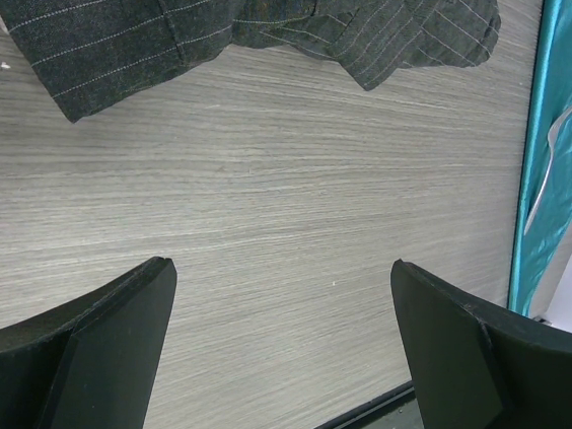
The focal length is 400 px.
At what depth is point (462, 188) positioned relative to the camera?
16.13 inches

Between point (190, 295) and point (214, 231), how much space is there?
46 millimetres

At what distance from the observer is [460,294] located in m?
0.10

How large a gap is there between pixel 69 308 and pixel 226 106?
0.16m

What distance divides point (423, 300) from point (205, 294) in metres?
0.18

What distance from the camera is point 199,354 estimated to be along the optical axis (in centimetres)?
28.0

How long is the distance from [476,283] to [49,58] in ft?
1.72

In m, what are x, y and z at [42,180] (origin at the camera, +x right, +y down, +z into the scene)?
(-0.114, -0.016, 0.186)

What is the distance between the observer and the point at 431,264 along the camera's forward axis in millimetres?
427

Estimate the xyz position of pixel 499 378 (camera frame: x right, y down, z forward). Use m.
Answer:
(0.040, 0.031, 0.073)

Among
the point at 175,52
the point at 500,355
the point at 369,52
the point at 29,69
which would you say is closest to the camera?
the point at 500,355

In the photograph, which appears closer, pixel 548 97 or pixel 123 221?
pixel 123 221

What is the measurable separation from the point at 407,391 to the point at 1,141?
20.44 inches

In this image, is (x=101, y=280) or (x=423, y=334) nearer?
(x=423, y=334)

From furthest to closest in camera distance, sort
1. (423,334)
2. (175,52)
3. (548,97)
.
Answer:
(548,97) > (175,52) > (423,334)

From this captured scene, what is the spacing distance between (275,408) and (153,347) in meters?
0.27

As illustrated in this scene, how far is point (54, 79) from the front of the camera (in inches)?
5.49

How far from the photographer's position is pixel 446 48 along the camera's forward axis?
246mm

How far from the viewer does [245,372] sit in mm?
316

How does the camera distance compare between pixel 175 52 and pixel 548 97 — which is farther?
pixel 548 97

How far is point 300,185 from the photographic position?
0.28 metres

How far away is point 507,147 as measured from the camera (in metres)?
0.44

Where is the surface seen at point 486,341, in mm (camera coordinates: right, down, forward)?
(40, 25, 78)
